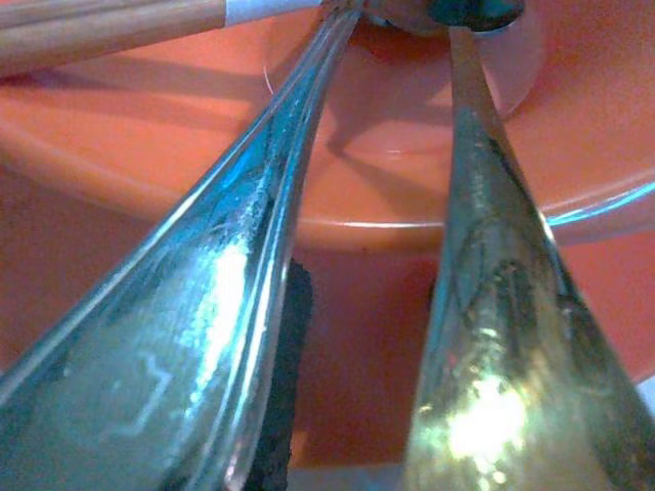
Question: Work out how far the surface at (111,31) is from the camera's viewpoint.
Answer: about 0.089 m

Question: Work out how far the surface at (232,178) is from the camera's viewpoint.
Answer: about 0.060 m

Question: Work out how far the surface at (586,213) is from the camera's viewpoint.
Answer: about 0.076 m

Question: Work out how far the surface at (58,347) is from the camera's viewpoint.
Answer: about 0.052 m

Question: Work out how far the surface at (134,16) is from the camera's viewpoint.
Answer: about 0.091 m

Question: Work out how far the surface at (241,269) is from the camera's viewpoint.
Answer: about 0.052 m

